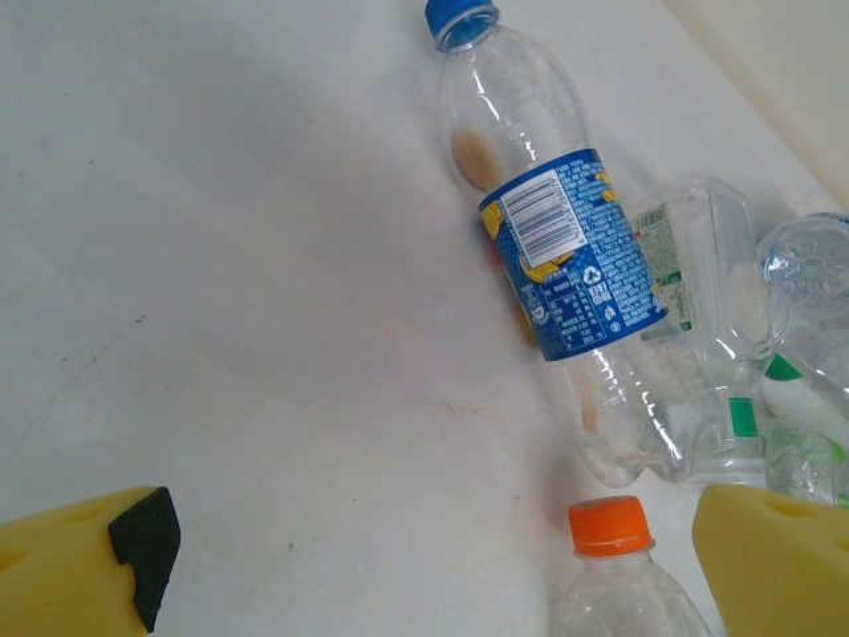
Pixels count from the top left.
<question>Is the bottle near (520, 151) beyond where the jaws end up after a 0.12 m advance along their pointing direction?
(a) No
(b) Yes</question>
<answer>b</answer>
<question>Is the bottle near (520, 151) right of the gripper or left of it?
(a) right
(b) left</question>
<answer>a</answer>
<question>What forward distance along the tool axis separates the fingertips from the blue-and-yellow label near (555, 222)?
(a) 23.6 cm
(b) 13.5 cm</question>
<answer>b</answer>
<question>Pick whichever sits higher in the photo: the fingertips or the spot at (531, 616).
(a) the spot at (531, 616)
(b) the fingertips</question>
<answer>b</answer>
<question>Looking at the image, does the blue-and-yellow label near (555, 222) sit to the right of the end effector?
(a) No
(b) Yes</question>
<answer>b</answer>
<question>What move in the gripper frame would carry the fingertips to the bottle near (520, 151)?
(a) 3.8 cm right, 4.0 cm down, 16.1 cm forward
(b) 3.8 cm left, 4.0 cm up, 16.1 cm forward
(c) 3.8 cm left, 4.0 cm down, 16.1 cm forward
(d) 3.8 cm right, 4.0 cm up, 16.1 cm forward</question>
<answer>d</answer>
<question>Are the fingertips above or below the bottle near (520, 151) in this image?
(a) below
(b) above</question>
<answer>a</answer>
